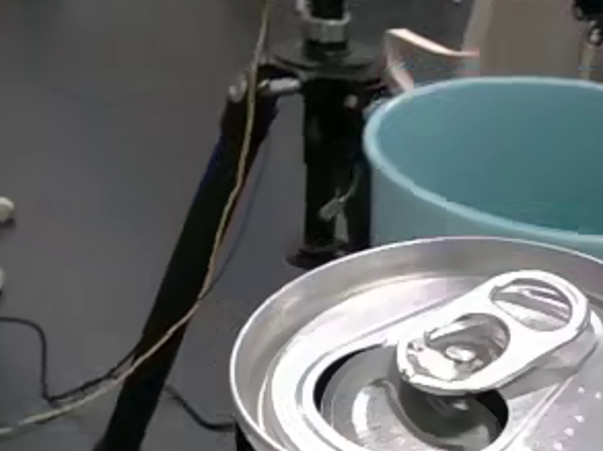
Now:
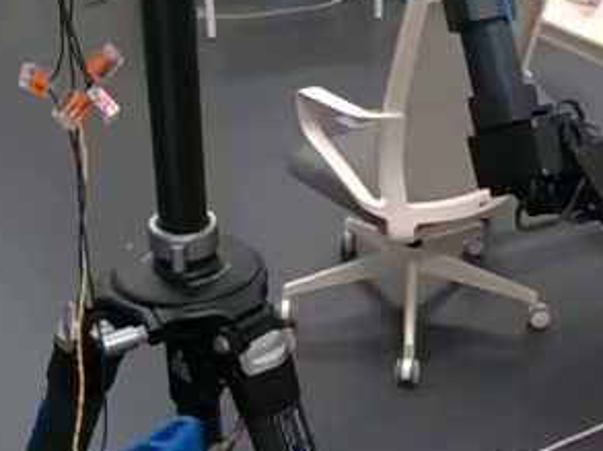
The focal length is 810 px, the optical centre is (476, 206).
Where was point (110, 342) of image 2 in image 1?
[274, 86]
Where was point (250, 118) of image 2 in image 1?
hidden
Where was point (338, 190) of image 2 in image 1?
hidden
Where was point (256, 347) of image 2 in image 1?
[372, 105]
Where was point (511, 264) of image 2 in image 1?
hidden
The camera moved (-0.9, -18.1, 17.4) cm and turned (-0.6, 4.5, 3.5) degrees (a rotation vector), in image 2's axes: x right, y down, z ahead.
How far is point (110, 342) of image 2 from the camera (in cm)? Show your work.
Match in image 1: (274, 86)
Lens distortion: small
Without the rotation = (274, 86) rotated by (0.6, -4.5, -3.5) degrees = (197, 89)
Shift in y = 89 - 342 = -253 px
Pixels from centre = 89 - 206 = -117 px
Depth = (focal length * move down - pixels from centre * move ahead) / shift = (810 * (-18.1) - (-117) * 17.4) / (-253) = (-14661 - (-2035.8)) / (-253) = -12625.2 / (-253) = 49.9 cm
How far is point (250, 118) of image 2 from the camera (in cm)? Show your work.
Match in image 1: hidden, so can't triangulate
Depth ~ 334.4 cm
